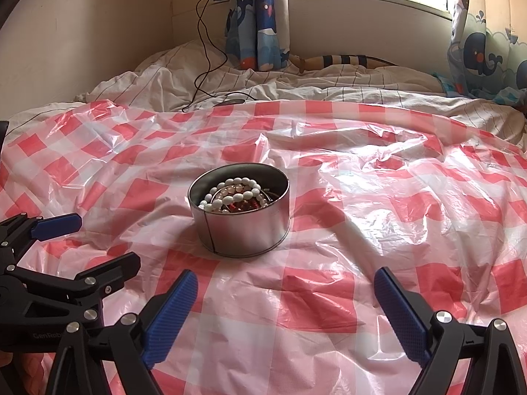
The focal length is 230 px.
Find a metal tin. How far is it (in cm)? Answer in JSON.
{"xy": [247, 234], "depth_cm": 19.0}
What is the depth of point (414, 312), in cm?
6.9
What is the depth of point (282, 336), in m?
0.137
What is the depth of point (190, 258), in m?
0.190
